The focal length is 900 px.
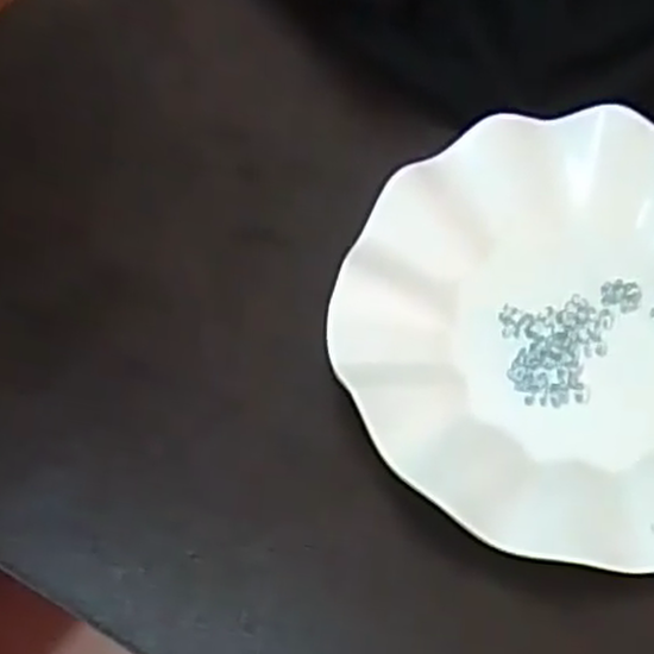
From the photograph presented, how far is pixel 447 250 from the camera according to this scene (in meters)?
0.357

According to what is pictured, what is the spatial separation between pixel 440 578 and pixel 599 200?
165 millimetres

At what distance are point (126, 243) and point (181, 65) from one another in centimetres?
9.7

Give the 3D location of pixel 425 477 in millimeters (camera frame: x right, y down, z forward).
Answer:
(34, 52, 308)

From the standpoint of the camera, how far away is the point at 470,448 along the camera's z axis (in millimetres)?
321

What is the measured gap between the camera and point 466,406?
332 mm

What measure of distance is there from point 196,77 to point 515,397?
0.210 meters

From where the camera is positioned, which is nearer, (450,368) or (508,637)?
(508,637)

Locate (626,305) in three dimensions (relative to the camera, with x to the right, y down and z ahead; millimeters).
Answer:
(117, -8, 348)

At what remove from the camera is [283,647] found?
1.000ft

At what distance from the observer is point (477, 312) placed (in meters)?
0.350

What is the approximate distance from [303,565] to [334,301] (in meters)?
0.098

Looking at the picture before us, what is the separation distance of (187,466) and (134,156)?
14.5 centimetres

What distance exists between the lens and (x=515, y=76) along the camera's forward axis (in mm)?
387

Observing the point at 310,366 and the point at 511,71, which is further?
the point at 511,71

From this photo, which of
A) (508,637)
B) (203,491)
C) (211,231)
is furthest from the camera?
(211,231)

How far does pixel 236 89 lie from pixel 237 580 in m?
0.222

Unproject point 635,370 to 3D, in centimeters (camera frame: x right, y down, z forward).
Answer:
(11.8, 1.7, 33.7)

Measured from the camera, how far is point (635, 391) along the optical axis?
333 millimetres

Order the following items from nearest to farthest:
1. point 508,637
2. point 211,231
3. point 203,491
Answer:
1. point 508,637
2. point 203,491
3. point 211,231

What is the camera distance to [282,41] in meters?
0.433

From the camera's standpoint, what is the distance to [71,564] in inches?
12.59
